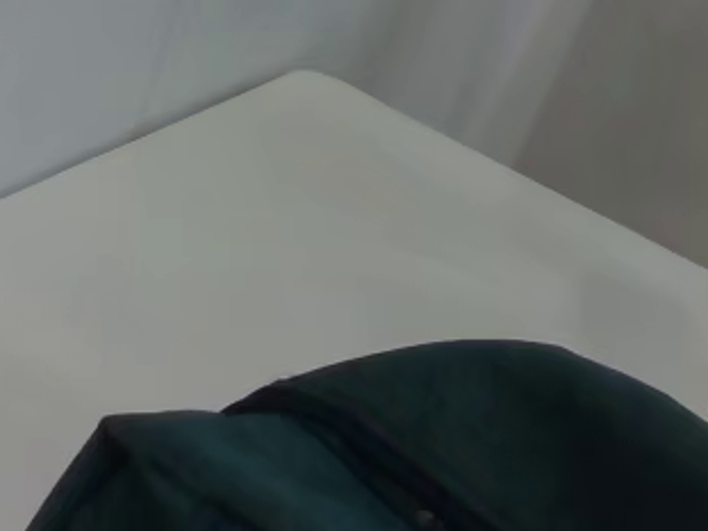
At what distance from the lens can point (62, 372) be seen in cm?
51.3

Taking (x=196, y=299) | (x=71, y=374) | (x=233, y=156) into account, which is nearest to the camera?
(x=71, y=374)

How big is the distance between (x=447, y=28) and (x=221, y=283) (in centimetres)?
59.5

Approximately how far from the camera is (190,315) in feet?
1.90

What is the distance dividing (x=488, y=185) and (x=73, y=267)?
1.020 ft

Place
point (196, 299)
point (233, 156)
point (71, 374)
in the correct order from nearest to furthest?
point (71, 374) < point (196, 299) < point (233, 156)

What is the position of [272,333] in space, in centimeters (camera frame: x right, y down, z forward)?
(-3.5, 2.9, 59.3)

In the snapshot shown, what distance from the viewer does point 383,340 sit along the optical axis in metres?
0.62

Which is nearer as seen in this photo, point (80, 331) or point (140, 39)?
point (80, 331)

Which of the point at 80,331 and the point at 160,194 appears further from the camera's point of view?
the point at 160,194

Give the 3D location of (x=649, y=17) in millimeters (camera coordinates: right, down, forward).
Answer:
(367, -312, 1785)

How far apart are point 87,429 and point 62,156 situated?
0.597 ft

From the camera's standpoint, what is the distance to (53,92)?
0.59 m

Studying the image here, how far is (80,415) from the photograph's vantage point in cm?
49.7

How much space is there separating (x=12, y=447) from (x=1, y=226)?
0.460ft

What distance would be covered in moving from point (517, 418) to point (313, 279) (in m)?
0.35

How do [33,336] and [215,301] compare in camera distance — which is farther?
[215,301]

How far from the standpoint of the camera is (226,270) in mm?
624

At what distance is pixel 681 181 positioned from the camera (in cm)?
183.5

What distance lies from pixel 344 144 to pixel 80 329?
28.2 cm

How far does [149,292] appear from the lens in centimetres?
58.2

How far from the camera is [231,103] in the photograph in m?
0.78

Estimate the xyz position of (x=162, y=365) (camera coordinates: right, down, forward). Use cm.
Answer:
(-7.5, 4.0, 54.2)
